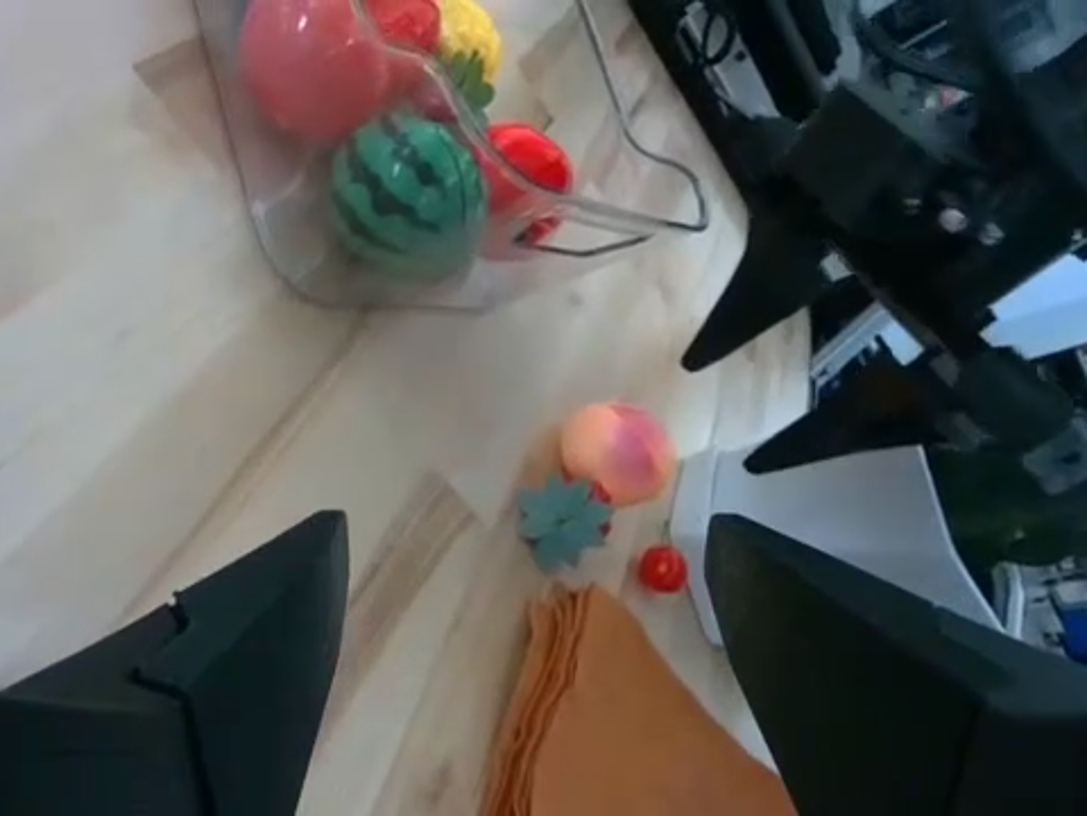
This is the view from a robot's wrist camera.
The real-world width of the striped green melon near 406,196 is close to 5.4 centimetres.
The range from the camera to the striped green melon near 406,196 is 25.0 centimetres.
